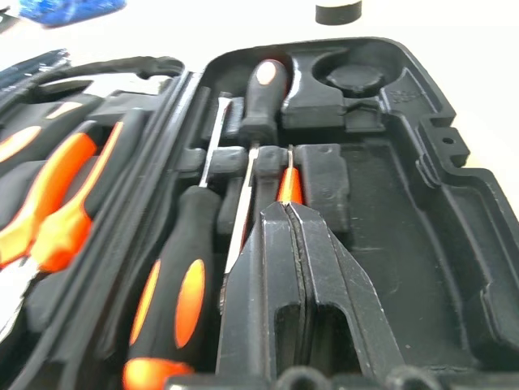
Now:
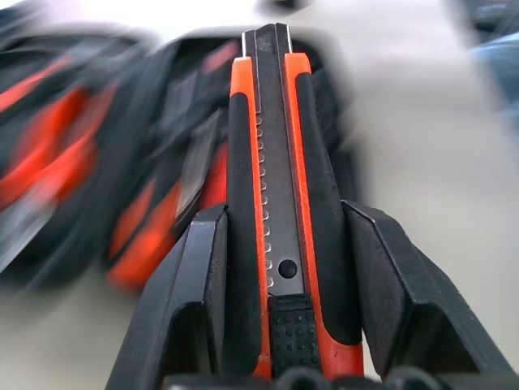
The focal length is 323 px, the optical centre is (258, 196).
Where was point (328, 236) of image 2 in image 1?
moved
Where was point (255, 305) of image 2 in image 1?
moved
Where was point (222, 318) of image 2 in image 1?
on the gripper
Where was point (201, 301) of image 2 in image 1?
on the gripper
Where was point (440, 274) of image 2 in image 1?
on the gripper
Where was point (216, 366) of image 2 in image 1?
on the gripper
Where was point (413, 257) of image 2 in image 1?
on the gripper
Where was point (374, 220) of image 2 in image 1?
on the gripper
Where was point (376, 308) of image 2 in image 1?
on the gripper
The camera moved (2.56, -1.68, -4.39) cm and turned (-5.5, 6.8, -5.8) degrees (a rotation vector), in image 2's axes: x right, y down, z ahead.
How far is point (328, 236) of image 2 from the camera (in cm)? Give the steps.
Same point in image 1: it moved, so can't triangulate
Depth ~ 8.3 cm
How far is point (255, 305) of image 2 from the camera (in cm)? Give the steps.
Same point in image 1: it moved, so can't triangulate
Depth ~ 7.4 cm
